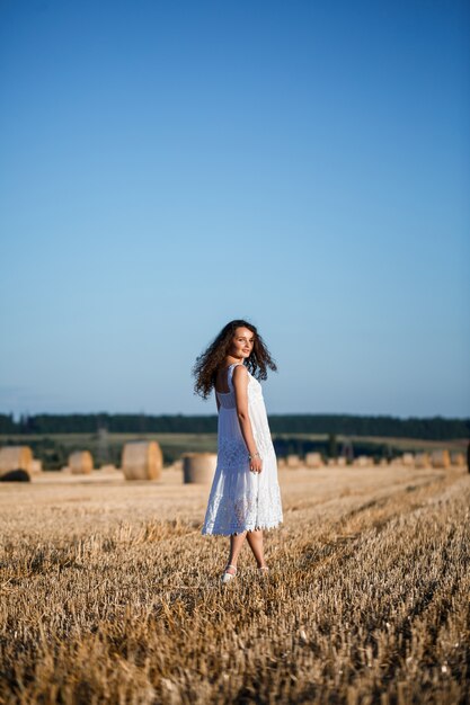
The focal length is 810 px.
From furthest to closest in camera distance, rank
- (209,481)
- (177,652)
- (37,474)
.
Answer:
(37,474) → (209,481) → (177,652)

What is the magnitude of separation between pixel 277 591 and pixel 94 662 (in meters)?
1.71

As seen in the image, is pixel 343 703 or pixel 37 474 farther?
pixel 37 474

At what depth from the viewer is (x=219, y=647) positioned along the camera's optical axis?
12.1ft

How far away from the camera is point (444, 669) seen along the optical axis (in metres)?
3.34

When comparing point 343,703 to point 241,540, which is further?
point 241,540

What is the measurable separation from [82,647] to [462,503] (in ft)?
31.7

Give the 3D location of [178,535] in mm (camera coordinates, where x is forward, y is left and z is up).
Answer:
(8680, 607, -1972)

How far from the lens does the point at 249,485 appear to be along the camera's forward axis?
625 centimetres

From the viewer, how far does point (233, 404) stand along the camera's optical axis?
641 cm

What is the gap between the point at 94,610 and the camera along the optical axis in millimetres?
4684

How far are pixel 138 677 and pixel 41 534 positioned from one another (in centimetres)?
575

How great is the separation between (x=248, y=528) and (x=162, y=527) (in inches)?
121

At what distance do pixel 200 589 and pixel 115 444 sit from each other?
7003cm

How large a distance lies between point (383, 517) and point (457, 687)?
301 inches

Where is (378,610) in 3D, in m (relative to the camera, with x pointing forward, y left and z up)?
(4.44, -0.79, -1.43)

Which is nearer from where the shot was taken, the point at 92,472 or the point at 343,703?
the point at 343,703

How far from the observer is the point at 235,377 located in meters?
6.27

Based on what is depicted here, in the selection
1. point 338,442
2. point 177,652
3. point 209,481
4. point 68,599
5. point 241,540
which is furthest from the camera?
point 338,442

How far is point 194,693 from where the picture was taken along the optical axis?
3172 mm

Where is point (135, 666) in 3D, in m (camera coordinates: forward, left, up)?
(3.41, 0.42, -1.33)

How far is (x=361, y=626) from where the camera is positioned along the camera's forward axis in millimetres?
4043

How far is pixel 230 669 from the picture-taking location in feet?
11.1
